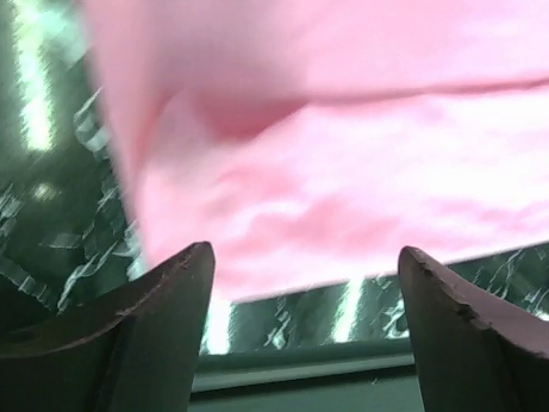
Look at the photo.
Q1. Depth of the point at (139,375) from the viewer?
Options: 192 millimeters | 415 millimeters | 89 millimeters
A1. 89 millimeters

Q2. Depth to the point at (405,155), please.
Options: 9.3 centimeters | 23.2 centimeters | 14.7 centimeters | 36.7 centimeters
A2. 23.2 centimeters

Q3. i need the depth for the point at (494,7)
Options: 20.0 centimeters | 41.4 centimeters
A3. 20.0 centimeters

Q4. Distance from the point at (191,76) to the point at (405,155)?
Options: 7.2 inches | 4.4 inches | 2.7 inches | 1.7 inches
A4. 4.4 inches

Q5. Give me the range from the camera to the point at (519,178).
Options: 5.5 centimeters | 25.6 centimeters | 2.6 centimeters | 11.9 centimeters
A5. 25.6 centimeters

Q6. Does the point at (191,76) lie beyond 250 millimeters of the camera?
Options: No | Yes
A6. No

